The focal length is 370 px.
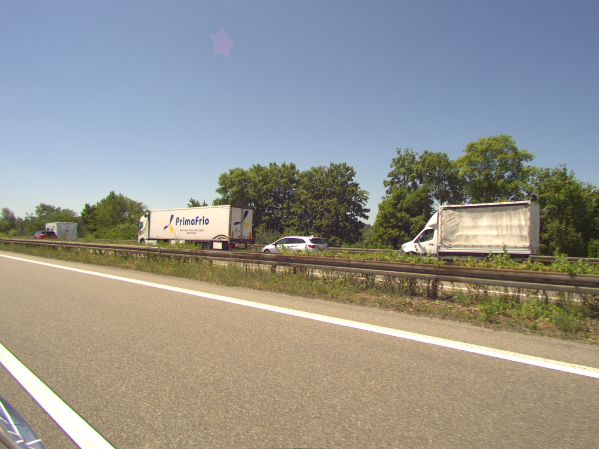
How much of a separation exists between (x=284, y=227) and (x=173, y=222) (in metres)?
13.0

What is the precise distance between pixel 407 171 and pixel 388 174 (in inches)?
103

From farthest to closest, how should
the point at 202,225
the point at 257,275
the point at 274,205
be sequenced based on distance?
the point at 274,205 > the point at 202,225 > the point at 257,275

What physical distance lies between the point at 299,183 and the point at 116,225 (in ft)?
171

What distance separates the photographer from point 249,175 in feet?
159

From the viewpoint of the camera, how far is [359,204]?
3911 cm

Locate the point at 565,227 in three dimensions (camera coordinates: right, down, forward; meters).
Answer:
(11.82, 0.13, 16.56)

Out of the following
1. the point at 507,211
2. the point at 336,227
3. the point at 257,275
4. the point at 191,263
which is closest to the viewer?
the point at 257,275

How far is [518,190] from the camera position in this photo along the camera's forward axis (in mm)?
28208

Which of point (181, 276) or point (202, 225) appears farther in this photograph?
point (202, 225)

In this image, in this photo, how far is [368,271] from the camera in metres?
8.43

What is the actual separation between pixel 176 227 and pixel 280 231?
1302cm

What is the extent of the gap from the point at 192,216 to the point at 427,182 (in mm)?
21229

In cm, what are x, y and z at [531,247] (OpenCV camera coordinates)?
(1078, 106, 1733)

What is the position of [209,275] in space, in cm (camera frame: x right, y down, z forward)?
(-273, 150, 1134)

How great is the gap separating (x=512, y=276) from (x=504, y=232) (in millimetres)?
13198

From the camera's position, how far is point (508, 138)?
2990 cm

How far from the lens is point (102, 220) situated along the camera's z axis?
78.9m

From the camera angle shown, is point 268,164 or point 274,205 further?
point 274,205

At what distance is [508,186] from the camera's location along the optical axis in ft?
91.9

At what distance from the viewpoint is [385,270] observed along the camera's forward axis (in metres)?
8.08

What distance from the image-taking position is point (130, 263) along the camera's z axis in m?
15.9
